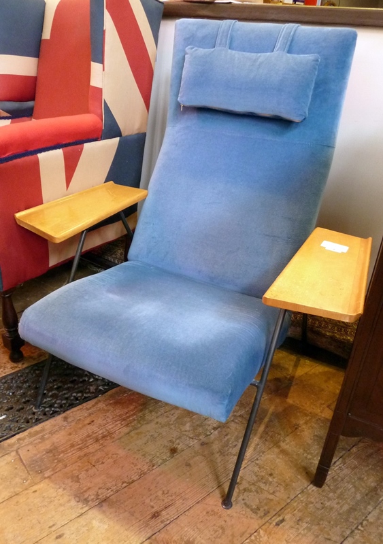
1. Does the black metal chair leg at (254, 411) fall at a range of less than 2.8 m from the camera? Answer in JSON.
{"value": true}
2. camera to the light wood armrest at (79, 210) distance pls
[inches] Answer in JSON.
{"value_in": 63.2}
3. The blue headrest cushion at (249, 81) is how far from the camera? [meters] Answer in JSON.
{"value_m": 1.528}
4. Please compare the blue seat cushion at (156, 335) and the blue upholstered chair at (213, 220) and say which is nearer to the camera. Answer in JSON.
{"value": "blue seat cushion"}
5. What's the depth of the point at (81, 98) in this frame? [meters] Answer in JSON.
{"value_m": 1.974}
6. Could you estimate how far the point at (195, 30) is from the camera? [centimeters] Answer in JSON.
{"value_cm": 161.4}
